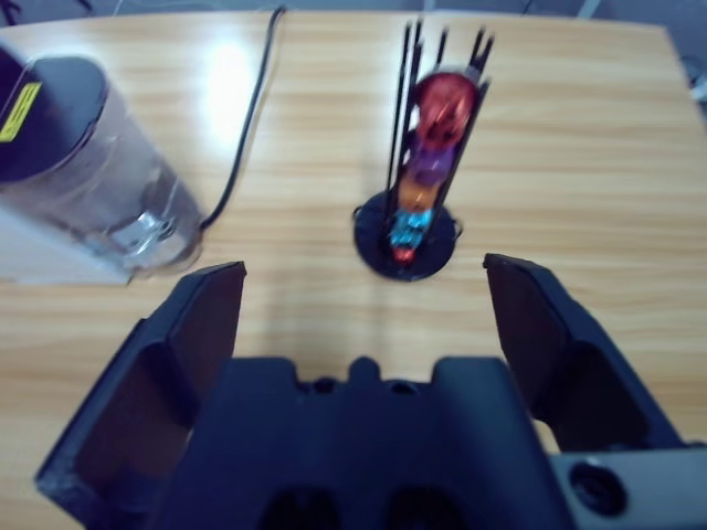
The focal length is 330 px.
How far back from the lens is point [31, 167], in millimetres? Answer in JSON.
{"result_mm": 185}
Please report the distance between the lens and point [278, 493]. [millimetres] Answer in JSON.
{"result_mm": 42}
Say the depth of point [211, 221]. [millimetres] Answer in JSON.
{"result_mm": 360}
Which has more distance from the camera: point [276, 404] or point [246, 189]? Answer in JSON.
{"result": "point [246, 189]"}
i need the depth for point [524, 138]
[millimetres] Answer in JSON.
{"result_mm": 401}
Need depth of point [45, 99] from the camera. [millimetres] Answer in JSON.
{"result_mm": 202}
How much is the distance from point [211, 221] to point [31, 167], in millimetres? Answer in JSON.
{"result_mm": 178}
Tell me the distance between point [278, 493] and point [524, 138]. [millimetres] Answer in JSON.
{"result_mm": 462}
